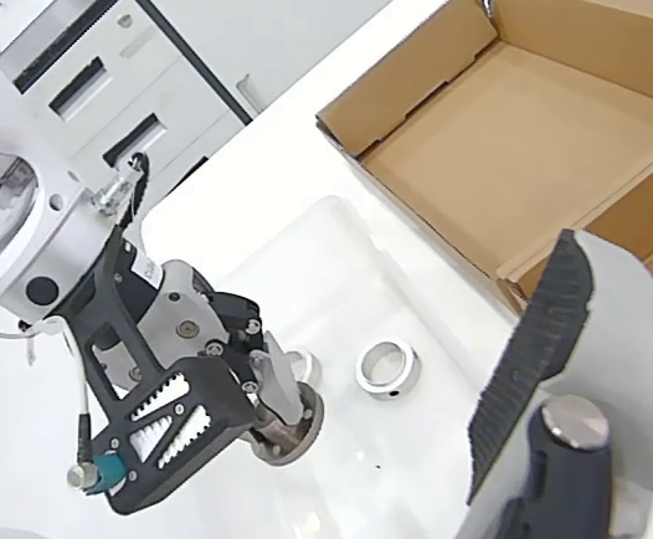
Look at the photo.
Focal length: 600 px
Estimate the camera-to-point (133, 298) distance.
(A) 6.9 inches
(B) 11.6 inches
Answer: (B) 11.6 inches
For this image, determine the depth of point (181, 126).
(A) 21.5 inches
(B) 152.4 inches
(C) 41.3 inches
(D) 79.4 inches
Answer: (C) 41.3 inches
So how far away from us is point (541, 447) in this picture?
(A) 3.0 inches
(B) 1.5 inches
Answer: (A) 3.0 inches
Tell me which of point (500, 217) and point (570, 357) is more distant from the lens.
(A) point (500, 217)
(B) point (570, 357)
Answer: (A) point (500, 217)
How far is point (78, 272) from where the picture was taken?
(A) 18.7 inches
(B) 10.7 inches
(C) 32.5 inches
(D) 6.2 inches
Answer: (B) 10.7 inches
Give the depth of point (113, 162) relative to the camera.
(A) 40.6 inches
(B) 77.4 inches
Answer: (A) 40.6 inches
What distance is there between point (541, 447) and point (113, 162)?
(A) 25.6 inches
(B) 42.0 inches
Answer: (B) 42.0 inches
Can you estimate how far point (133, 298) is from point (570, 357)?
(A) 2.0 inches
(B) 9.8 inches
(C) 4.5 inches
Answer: (B) 9.8 inches
